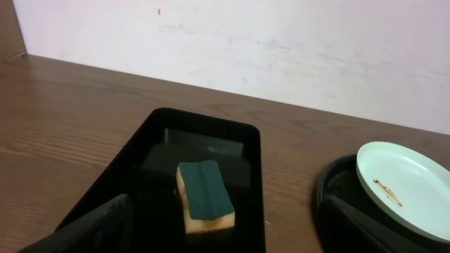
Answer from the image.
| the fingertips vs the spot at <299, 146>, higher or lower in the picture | Lower. |
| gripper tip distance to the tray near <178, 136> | 31.6cm. |
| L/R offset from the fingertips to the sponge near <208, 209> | Left by 2.0cm. |
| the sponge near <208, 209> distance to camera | 25.7cm. |
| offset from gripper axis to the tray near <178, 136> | Left by 8.3cm and down by 11.9cm. |
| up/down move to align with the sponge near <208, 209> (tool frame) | Down by 12.5cm. |
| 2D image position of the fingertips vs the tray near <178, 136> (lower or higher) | Lower. |
